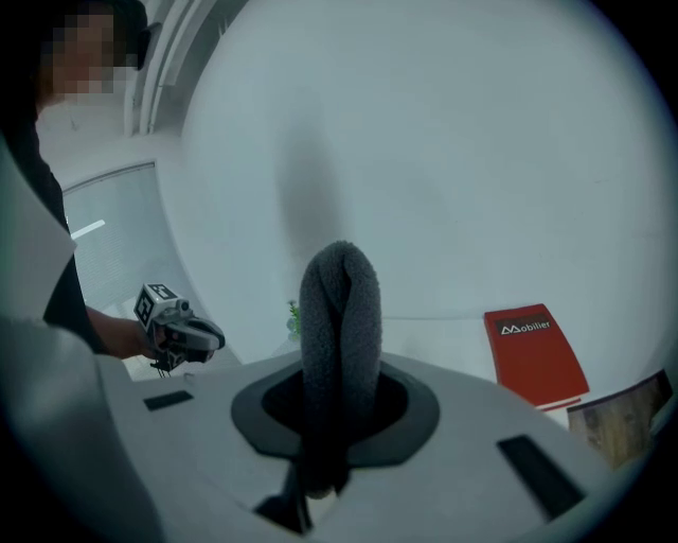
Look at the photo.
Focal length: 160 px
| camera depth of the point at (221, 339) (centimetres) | 22.9 |
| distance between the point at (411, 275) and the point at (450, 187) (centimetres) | 24.2 |
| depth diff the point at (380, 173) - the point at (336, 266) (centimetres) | 27.7 |
